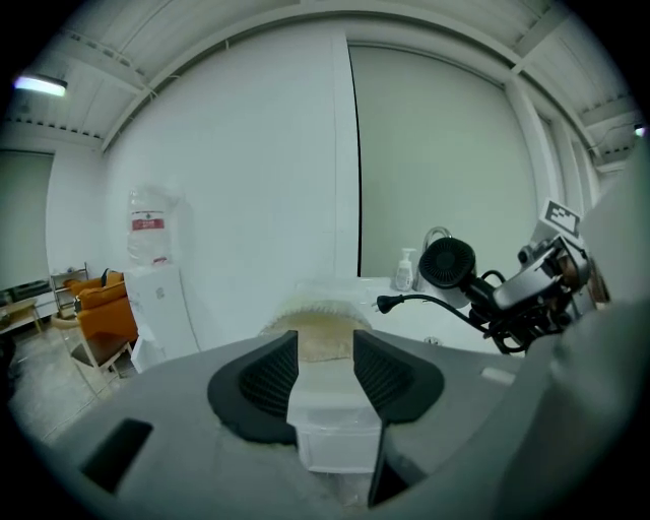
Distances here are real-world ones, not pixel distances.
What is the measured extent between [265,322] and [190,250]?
0.605m

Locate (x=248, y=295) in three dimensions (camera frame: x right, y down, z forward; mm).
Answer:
(-386, 186, 707)

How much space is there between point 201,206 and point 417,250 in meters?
1.193

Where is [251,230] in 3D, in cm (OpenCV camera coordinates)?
(-34.4, -12.9, 66.3)

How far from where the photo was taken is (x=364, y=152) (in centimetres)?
71.6

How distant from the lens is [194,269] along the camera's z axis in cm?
73.1

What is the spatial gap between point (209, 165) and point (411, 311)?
47.23 inches

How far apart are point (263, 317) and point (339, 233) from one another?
1.821 ft

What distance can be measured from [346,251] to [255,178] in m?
0.539

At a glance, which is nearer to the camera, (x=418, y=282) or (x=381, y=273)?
(x=418, y=282)

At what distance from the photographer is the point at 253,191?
640 millimetres

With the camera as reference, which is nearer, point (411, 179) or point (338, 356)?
point (338, 356)

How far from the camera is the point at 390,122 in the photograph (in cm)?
67.3

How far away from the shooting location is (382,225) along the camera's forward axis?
75.4 centimetres

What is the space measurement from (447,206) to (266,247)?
97.8cm

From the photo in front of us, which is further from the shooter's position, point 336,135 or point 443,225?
point 443,225

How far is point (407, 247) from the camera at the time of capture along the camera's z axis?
752mm

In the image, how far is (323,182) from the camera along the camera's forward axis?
1.977ft

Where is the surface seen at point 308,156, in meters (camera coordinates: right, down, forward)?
(-0.076, -0.441, 0.596)

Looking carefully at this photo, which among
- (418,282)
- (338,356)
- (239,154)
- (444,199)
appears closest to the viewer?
(338,356)

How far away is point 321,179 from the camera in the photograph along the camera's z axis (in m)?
0.602

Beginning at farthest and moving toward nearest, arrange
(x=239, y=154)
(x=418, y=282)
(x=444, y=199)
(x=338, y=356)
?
1. (x=444, y=199)
2. (x=239, y=154)
3. (x=418, y=282)
4. (x=338, y=356)

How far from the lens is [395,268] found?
767 mm
